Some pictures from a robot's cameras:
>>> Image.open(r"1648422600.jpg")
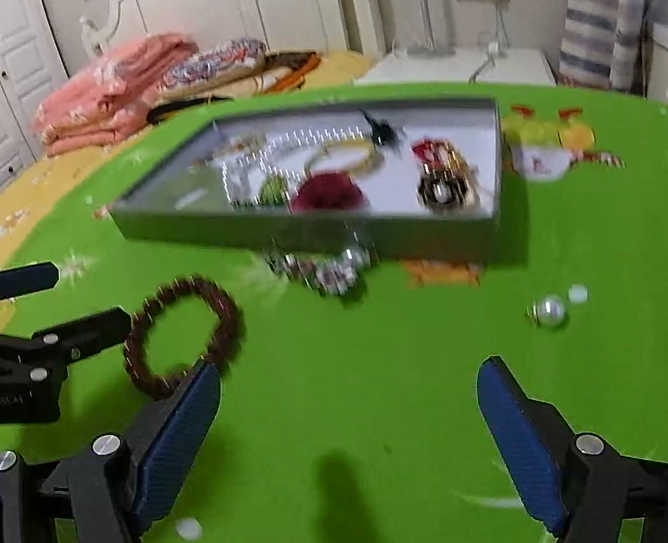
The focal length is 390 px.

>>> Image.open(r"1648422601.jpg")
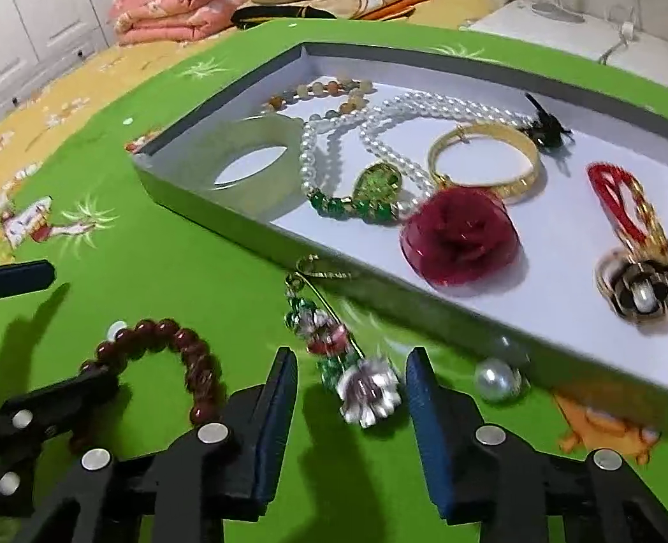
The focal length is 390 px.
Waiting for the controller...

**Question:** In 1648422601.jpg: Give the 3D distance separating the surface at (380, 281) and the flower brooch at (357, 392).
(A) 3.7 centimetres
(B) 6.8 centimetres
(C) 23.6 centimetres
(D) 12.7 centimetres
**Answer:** A

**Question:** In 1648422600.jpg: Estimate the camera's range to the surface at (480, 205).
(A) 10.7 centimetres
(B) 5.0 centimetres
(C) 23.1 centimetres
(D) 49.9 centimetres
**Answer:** C

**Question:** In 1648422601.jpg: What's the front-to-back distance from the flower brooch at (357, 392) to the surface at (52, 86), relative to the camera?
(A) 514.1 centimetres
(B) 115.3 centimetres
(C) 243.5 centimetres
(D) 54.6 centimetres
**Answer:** B

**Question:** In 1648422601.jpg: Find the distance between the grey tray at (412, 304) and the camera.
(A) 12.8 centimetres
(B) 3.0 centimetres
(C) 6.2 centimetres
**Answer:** A

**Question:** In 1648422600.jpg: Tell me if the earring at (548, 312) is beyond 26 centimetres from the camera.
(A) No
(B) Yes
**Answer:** A

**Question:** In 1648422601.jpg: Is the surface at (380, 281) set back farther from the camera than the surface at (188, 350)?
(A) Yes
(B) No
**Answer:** B

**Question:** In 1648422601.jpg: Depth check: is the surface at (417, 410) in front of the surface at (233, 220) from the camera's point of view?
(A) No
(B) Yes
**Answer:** B

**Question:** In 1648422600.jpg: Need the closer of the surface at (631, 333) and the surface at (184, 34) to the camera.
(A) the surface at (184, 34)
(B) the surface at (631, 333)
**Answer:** B

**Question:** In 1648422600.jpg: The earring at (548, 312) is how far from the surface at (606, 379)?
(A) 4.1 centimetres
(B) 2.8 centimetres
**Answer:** A

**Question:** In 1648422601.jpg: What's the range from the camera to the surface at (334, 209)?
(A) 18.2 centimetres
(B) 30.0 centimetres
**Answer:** A

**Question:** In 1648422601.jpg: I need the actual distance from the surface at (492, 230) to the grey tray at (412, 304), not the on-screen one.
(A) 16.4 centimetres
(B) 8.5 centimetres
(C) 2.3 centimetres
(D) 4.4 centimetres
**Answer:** D

